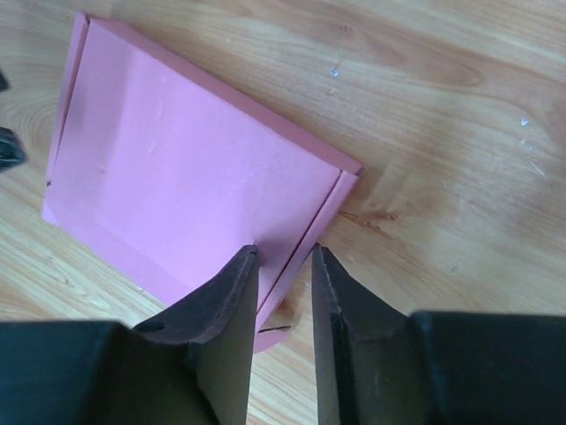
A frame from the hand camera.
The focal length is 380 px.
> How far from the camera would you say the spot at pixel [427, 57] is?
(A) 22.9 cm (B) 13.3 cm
B
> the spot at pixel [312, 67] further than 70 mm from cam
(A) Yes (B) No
A
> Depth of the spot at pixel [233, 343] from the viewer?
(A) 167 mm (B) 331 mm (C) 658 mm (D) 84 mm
D
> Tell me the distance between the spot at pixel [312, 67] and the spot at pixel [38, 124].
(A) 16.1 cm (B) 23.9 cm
A
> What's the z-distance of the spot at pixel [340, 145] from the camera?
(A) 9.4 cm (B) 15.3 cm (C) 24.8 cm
B
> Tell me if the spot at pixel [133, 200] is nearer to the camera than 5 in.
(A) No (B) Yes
A
